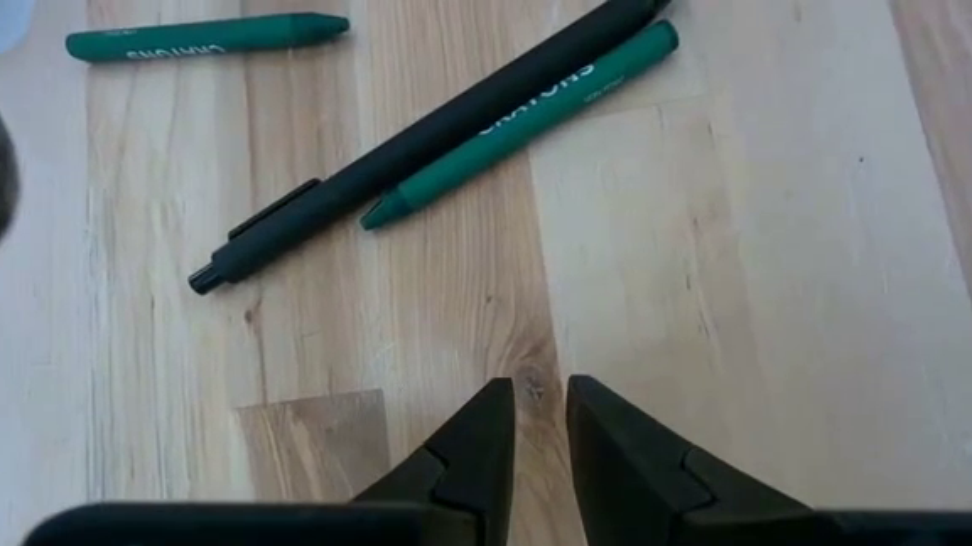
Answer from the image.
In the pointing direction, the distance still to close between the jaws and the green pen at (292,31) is seventy millimetres.
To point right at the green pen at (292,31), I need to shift sixty-six millimetres to the left and seventy-six millimetres up.
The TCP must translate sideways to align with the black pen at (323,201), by fifty-three millimetres to the left.
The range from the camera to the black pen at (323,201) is one hundred thirty-eight millimetres.
